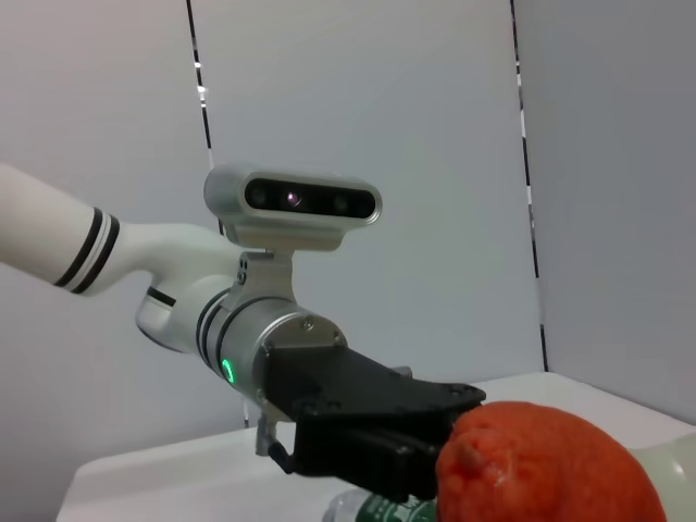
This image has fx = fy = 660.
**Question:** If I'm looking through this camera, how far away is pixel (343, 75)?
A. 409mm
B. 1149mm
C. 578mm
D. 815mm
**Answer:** D

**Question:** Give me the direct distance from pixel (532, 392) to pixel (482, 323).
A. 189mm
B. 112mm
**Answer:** B

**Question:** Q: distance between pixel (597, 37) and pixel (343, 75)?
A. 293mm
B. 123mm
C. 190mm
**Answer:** A

